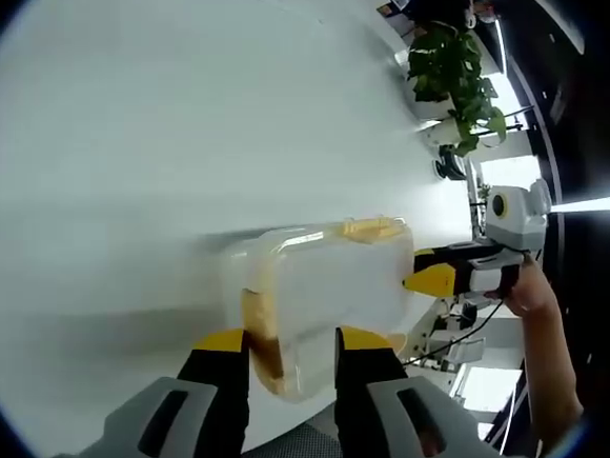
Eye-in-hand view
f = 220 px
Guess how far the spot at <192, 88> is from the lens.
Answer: 14.4 centimetres.
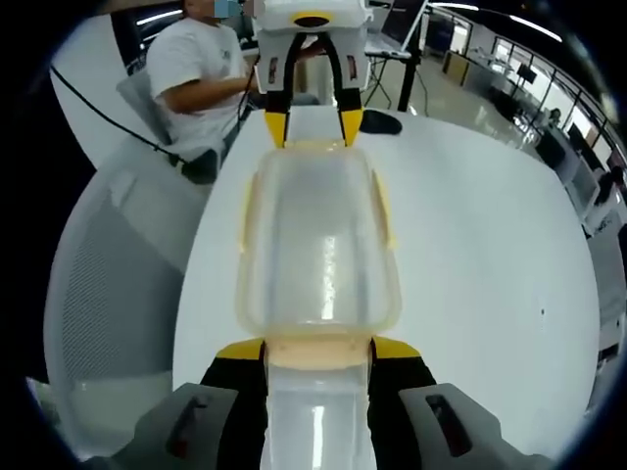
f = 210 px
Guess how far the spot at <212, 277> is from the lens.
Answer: 24.1 centimetres.
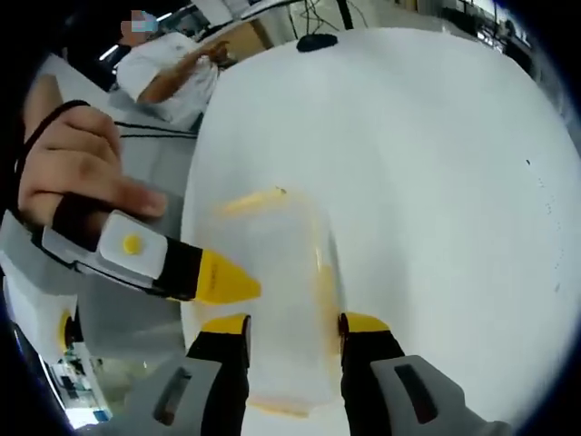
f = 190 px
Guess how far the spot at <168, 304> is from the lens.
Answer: 25.0 centimetres.
